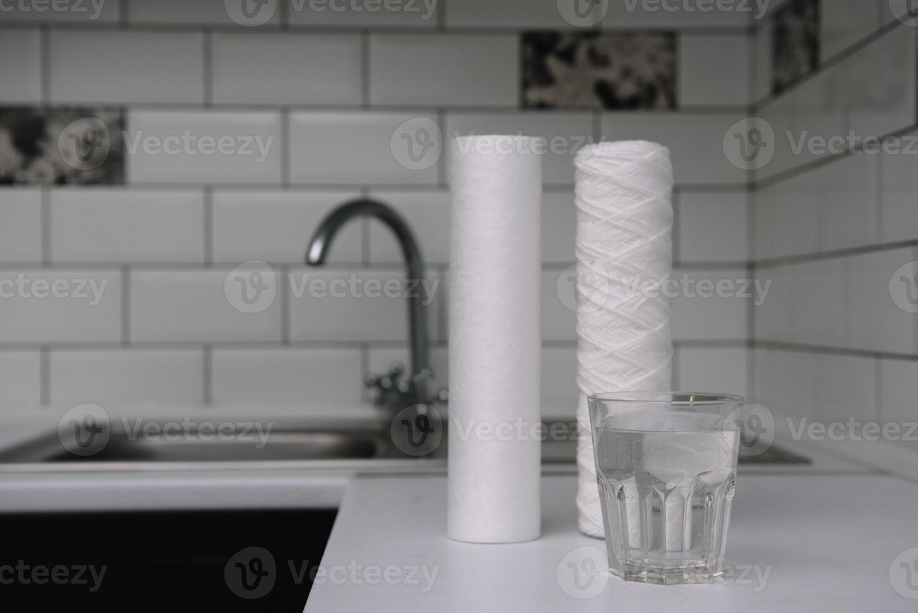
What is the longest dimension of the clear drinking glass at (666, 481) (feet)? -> 0.4 feet.
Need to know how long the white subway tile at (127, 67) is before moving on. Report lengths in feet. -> 0.6 feet.
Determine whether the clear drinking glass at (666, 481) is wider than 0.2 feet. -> Yes.
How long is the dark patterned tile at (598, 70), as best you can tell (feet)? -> 0.6 feet.
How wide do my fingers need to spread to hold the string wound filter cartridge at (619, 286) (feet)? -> 0.2 feet.
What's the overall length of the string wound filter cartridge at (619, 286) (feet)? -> 0.9 feet.
